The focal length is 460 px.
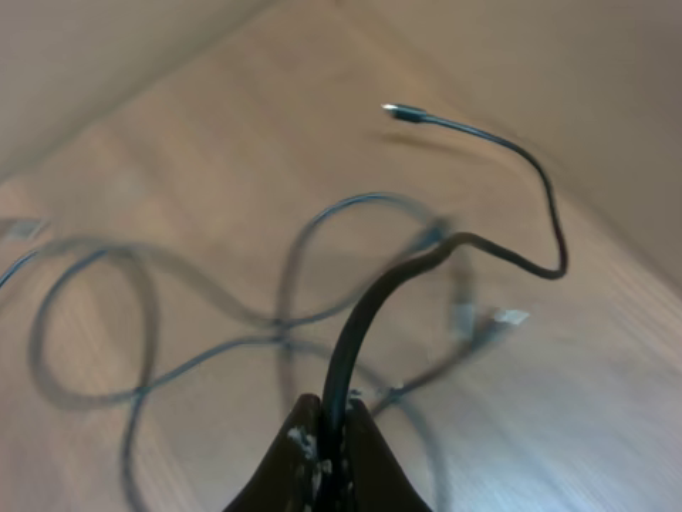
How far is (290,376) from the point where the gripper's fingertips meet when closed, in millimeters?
269

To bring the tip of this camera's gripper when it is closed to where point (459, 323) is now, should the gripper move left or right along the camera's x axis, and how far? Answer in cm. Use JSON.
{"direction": "right", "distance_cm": 9.3}

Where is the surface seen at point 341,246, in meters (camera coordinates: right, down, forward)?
(0.000, -0.008, 0.389)

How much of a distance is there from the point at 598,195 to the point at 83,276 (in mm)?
447

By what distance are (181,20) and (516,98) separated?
1.129 feet

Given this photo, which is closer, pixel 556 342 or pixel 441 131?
pixel 556 342

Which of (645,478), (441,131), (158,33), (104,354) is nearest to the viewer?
(645,478)

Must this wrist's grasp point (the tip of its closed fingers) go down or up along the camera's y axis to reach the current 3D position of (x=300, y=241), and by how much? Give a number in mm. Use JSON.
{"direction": "up", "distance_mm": 47}

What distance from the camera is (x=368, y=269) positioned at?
1.245 ft

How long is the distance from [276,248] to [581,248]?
0.816 ft

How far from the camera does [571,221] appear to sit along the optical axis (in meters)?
0.377

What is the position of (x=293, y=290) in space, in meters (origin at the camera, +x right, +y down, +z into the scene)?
(-0.039, 0.029, 0.380)

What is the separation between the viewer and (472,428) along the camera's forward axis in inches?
12.99

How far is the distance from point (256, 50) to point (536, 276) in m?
0.351

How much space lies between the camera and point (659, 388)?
32.7 centimetres

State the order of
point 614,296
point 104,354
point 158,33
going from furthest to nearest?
point 158,33, point 104,354, point 614,296

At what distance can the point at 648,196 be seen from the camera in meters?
0.378

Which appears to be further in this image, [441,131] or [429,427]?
[441,131]

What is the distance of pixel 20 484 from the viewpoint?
0.346 m

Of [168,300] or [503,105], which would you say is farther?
[503,105]

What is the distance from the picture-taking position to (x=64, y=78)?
44.0 cm

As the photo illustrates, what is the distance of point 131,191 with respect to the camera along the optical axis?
0.430 m

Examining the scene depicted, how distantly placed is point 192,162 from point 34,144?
0.173 meters

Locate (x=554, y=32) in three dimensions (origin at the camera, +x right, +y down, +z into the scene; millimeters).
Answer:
(207, -217, 446)

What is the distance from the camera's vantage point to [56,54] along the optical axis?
1.382 ft

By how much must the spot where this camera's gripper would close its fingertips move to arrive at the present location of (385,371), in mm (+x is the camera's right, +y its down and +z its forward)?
(36, 53, 254)

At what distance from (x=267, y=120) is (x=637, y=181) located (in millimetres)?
330
